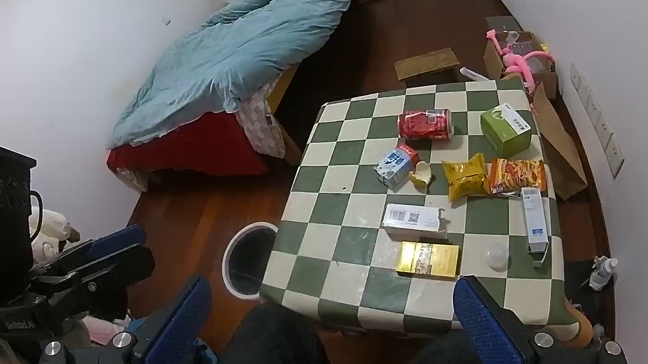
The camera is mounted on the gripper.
the milk carton vs the small wooden stool closest = milk carton
the milk carton width across (cm) = 6.0
closer to viewer the blue duvet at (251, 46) vs the gold box at (429, 259) = gold box
Euclidean the orange snack bag at (518, 177)–the white box at (413, 222) (cm) = 20.6
nearest pick (the red can, the pink toy) = red can
